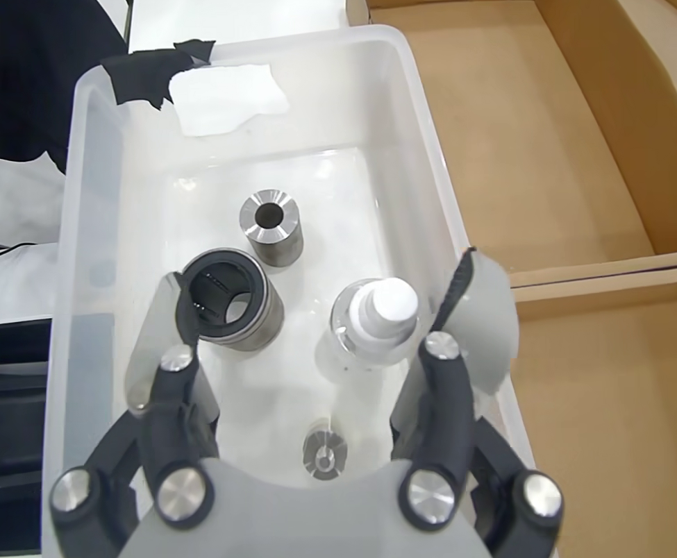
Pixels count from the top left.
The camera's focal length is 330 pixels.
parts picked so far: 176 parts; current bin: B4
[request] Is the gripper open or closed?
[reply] The gripper is open.
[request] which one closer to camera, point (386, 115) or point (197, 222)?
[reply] point (386, 115)
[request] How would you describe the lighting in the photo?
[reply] Bright and fairly even
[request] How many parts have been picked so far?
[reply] So far, 176 parts have been picked.
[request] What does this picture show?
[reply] A robot gripper hovers over a translucent plastic bin holding a few cylindrical metal parts and a clear bottle with a white top, with cardboard boxes beside it.
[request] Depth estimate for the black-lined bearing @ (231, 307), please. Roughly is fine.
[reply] 23 cm
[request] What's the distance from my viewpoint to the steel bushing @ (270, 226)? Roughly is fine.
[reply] 21 cm
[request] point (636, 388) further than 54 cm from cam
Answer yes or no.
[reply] no
